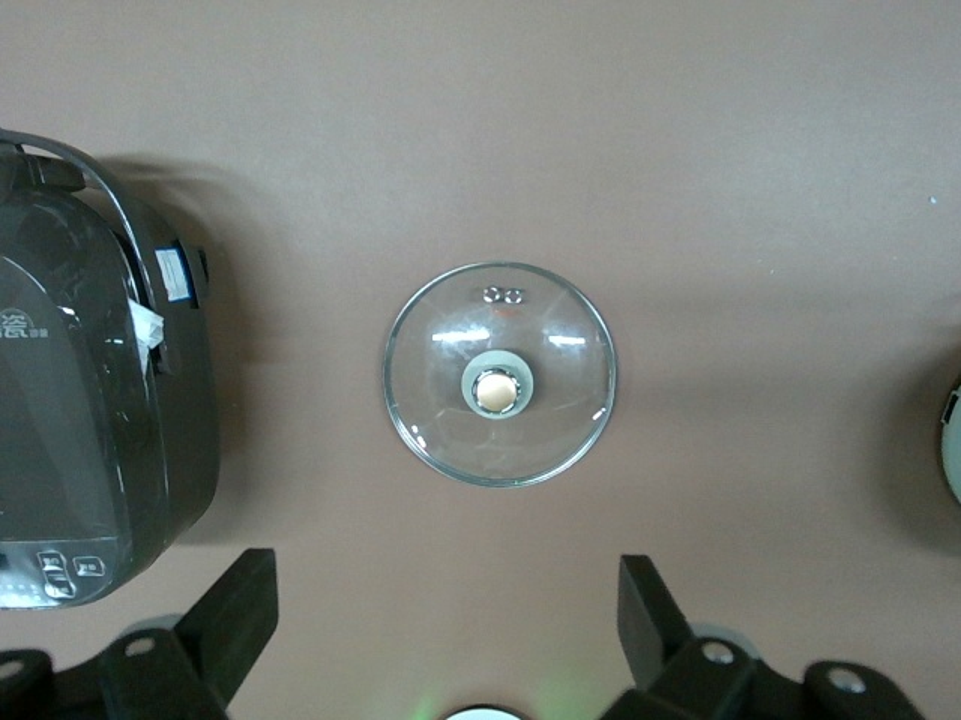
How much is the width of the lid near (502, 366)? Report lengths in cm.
23.9
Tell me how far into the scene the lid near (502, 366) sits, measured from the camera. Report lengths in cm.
56.3
